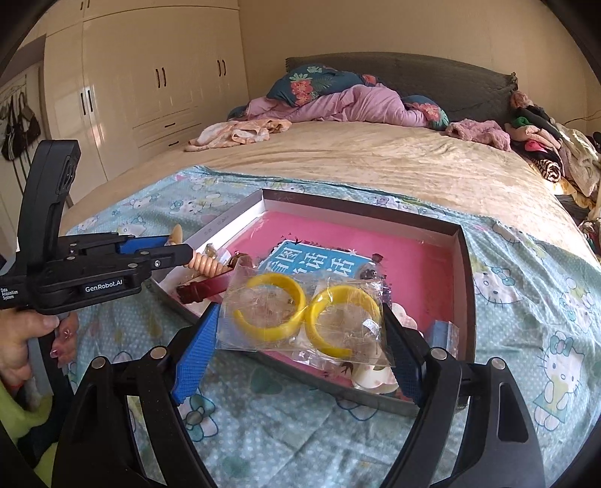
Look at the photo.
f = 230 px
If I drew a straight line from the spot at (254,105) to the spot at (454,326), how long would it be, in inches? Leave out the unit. 59
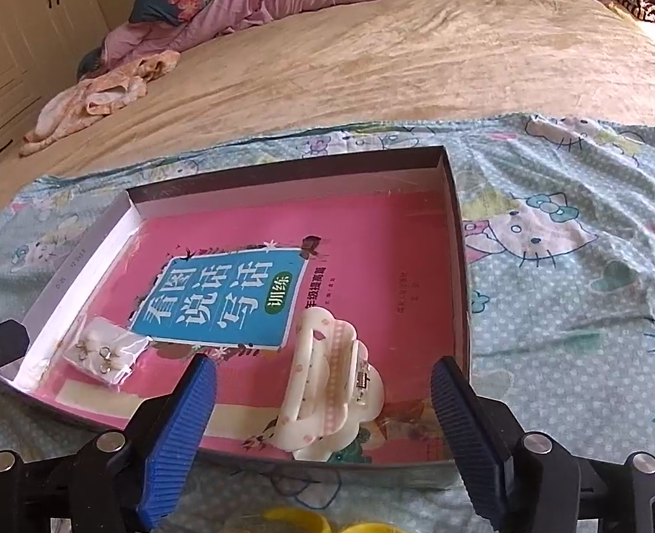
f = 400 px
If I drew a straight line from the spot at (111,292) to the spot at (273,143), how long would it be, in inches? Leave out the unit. 9
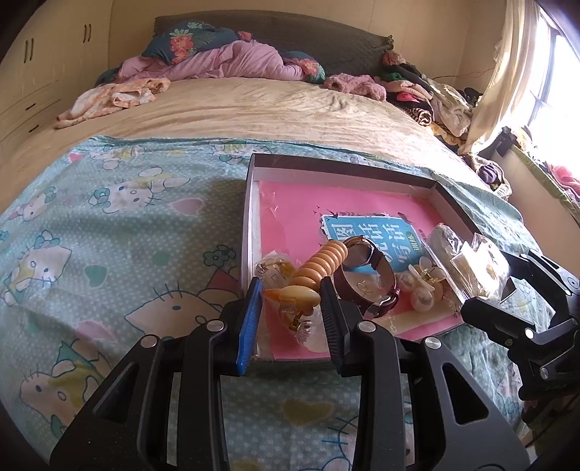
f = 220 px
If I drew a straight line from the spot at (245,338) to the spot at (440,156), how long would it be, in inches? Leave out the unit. 32
